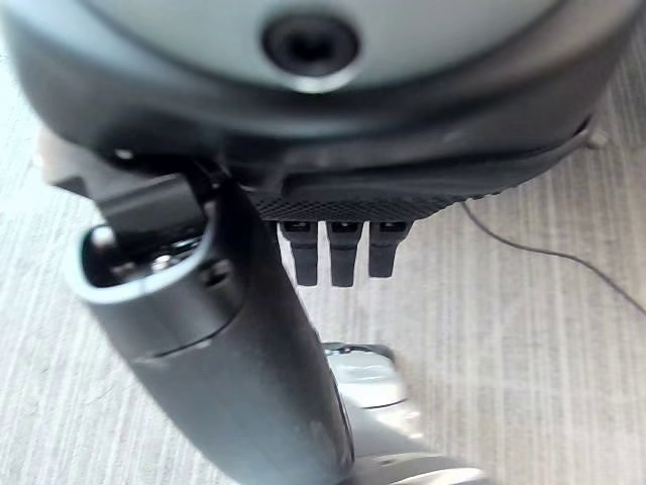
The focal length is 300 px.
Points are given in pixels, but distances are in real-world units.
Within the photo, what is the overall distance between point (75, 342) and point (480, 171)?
2.724 feet

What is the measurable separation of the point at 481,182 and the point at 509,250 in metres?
0.652

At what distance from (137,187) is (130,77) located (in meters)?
0.015

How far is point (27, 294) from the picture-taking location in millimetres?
696

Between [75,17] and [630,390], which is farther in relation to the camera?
[630,390]

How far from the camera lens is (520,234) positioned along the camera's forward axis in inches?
24.53

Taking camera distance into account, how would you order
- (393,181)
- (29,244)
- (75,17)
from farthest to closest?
(29,244) → (393,181) → (75,17)

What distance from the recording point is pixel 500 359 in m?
0.561

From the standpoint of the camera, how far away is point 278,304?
62 millimetres

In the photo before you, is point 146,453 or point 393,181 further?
point 146,453

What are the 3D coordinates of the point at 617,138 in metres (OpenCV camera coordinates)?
(0.653, -0.256, 0.665)

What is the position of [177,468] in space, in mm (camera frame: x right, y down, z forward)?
(-252, 371, 531)

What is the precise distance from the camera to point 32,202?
2.604 feet

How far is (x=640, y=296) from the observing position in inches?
22.13

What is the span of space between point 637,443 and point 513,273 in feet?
1.108

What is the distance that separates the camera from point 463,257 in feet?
2.043

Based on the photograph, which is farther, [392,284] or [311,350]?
[392,284]

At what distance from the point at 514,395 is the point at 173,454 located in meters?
0.614

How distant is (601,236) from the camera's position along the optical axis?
60.2 centimetres

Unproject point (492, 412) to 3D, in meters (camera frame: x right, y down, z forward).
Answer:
(0.301, 0.280, 0.540)

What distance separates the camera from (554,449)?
515mm

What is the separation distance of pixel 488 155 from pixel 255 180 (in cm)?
4.5

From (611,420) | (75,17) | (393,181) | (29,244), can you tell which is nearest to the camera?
(75,17)
